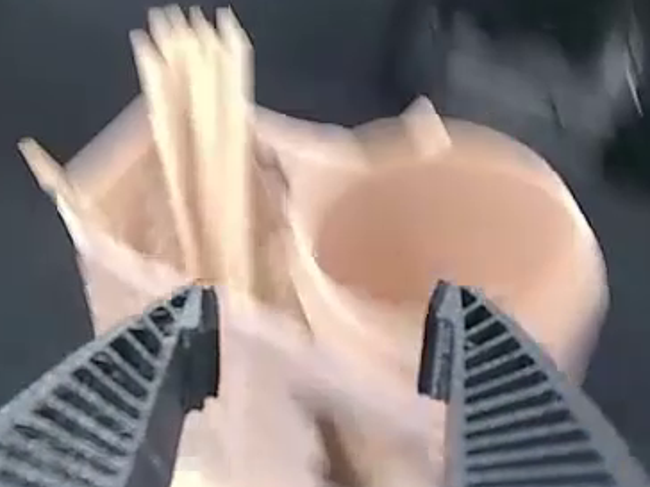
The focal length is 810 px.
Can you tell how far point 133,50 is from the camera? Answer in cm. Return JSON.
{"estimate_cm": 46.7}
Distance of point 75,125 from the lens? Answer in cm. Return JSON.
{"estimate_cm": 42.8}
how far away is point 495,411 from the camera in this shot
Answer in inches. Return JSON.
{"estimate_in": 3.9}
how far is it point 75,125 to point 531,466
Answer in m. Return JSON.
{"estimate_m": 0.381}
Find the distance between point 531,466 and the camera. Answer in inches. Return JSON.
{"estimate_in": 3.6}
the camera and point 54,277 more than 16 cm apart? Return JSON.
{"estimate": true}
